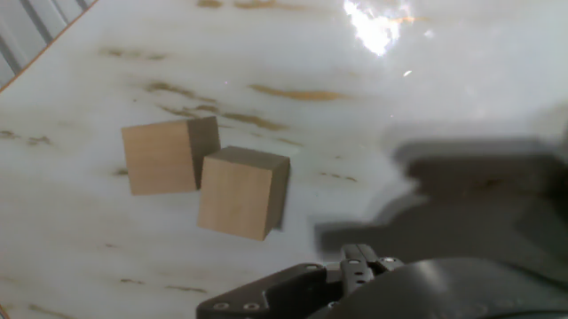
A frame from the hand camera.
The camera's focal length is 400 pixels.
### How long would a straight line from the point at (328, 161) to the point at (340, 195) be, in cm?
2.7

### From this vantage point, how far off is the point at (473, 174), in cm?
27.5

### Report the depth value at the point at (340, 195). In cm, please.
30.0

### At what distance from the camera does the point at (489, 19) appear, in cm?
25.6

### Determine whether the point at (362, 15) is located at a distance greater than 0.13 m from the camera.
Yes.

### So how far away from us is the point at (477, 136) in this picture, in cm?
27.0

